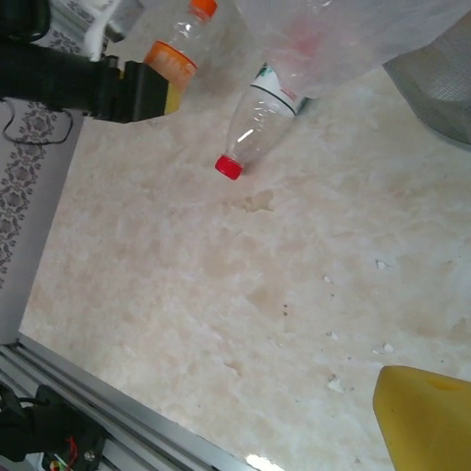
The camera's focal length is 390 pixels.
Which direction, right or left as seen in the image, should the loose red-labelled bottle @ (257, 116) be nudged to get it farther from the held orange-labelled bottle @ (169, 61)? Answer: right
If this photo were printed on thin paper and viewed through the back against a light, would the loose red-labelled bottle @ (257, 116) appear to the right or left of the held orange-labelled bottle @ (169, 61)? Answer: left
